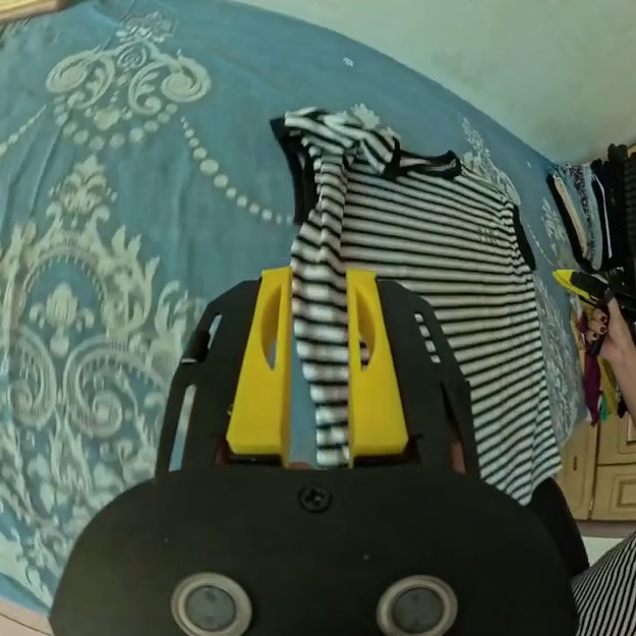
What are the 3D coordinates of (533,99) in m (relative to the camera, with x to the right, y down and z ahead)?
(0.677, -0.645, 0.550)

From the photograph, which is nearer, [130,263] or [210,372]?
[210,372]

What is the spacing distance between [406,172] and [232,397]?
39.8 cm

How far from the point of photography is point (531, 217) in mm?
572

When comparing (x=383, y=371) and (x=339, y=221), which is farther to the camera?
(x=339, y=221)

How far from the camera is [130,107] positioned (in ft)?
0.715

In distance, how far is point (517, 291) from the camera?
1.394 ft

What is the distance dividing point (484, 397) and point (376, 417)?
33.3cm

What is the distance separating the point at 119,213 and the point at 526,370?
1.885ft

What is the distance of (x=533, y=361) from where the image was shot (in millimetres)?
403

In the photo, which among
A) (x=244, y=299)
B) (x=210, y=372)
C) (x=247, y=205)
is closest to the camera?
(x=210, y=372)

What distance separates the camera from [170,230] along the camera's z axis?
22.4cm

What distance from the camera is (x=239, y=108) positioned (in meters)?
0.276

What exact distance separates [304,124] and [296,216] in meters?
0.108

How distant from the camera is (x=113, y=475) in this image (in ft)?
0.551

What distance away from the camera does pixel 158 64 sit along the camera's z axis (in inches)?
9.28

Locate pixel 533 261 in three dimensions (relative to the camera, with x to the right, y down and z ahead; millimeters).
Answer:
(432, -101, 465)

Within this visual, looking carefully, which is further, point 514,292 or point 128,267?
point 514,292

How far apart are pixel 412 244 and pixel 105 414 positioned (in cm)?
36.6

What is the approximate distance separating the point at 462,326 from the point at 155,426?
352mm

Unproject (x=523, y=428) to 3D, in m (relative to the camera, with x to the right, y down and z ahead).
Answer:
(0.310, 0.178, 0.352)

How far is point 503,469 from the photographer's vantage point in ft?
1.029

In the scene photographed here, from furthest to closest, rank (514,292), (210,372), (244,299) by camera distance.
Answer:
(514,292) → (244,299) → (210,372)
